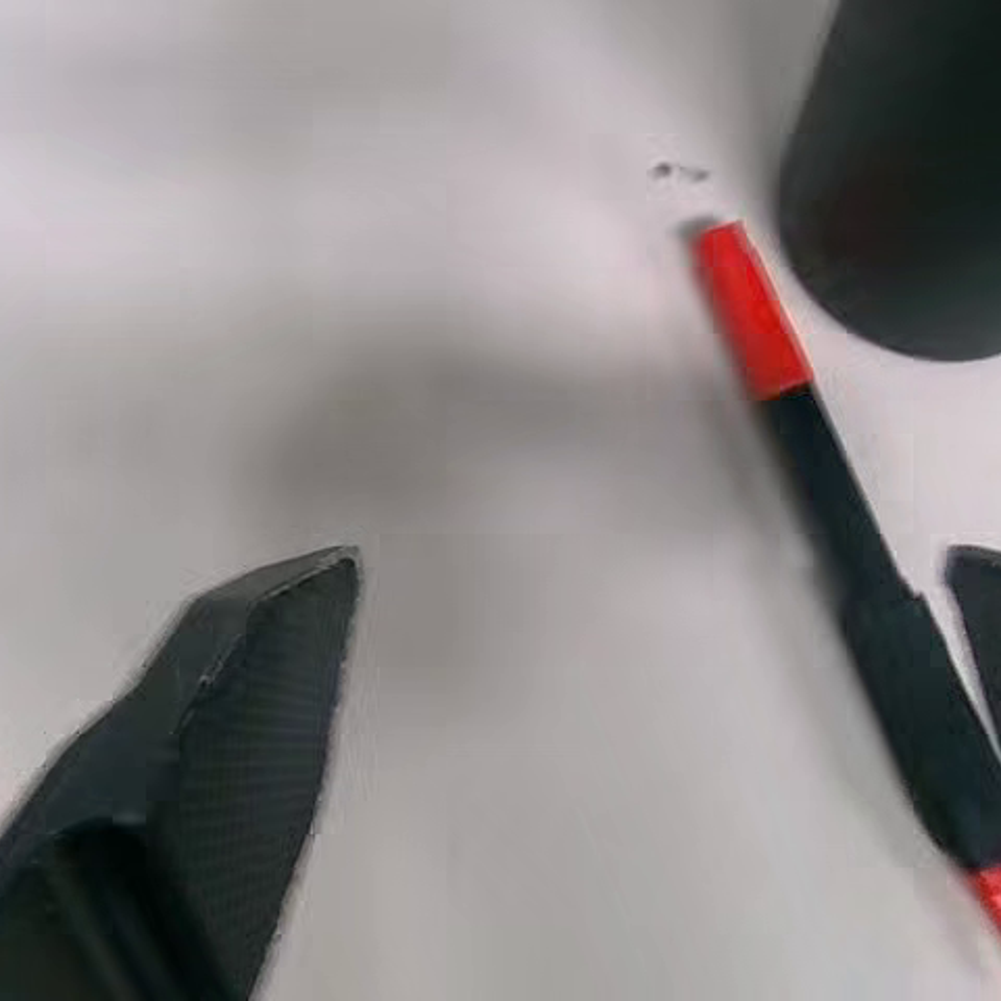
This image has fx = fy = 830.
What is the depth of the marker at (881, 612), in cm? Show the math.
Actual size ≈ 1.3 cm
Edges: (842, 631), (918, 596)
Size in pixels = √((918 − 842)² + (631 − 596)²) = 84 px
Distance = focal length × actual size / size in pixels = 830 × 1.3 / 84 = 12.8 cm
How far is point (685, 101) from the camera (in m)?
0.161
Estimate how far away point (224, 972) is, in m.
0.064
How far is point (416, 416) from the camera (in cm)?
14.5
